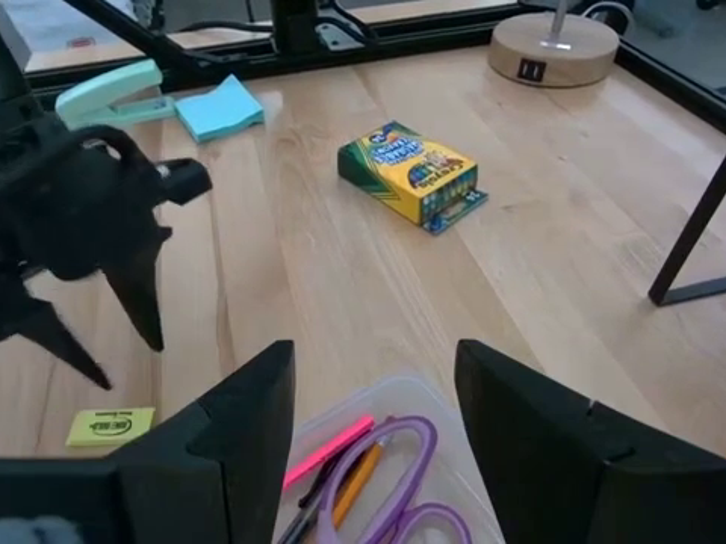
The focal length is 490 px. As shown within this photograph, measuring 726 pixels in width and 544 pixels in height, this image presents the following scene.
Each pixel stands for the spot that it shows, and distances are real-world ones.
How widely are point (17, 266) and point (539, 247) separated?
1.116 feet

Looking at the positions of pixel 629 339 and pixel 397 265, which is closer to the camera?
pixel 629 339

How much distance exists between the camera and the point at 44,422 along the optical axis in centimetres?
27.9

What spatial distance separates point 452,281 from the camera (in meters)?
0.359

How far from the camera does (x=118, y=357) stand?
31.2 cm

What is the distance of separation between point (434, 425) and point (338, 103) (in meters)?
0.382

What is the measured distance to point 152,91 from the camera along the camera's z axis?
52.3 cm

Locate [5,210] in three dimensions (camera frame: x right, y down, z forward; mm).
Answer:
(-150, -26, 194)

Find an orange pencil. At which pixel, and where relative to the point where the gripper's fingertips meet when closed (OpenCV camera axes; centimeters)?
(356,475), offset (-0.6, 8.7, 14.7)

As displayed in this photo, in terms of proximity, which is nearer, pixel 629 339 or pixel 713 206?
pixel 713 206

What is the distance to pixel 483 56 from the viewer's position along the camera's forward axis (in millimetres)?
617

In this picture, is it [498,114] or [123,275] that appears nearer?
[123,275]

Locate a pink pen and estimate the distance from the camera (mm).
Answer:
[328,451], 259 mm

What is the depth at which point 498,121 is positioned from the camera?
1.671ft

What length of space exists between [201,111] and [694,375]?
0.482 metres

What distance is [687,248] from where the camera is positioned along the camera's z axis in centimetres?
31.3

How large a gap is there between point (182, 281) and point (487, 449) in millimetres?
311

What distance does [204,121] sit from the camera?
496mm

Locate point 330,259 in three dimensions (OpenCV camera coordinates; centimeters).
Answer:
(-2.5, -1.0, 37.5)
